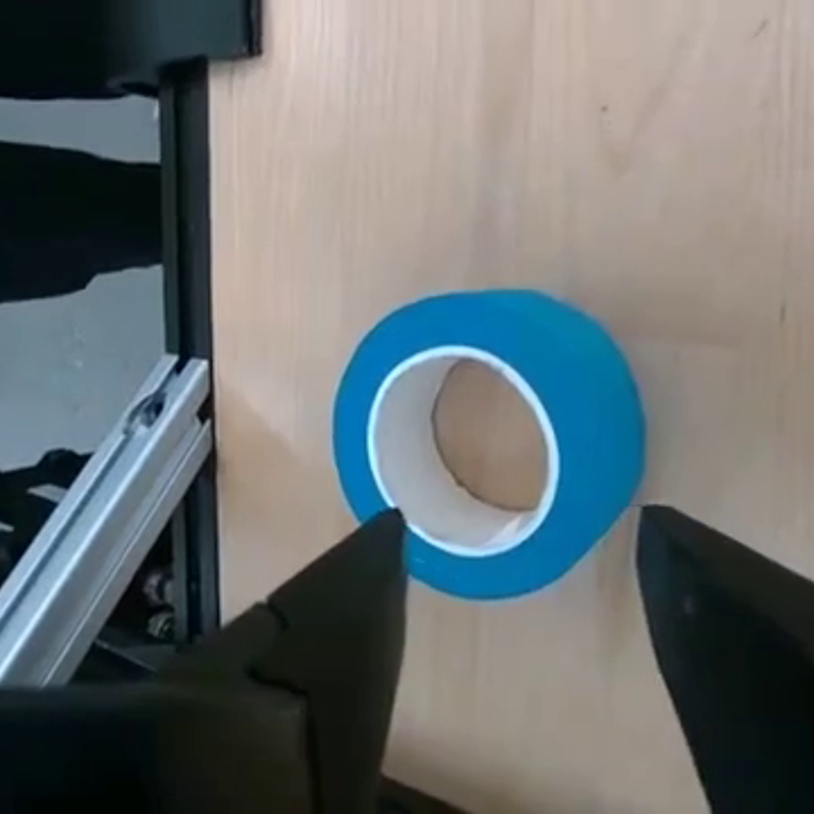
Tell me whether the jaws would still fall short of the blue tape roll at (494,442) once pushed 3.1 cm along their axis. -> Yes.
